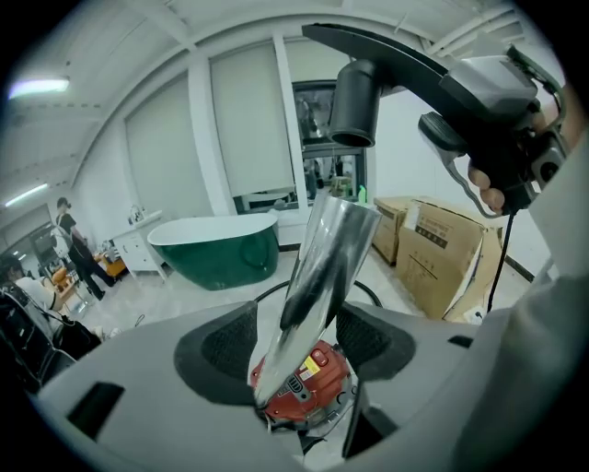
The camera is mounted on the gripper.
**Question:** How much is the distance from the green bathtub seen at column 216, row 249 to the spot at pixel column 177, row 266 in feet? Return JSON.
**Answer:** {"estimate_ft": 1.4}

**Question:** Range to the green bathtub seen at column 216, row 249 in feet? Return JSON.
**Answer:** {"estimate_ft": 3.1}

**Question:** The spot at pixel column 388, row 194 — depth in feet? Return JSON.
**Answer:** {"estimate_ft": 4.4}

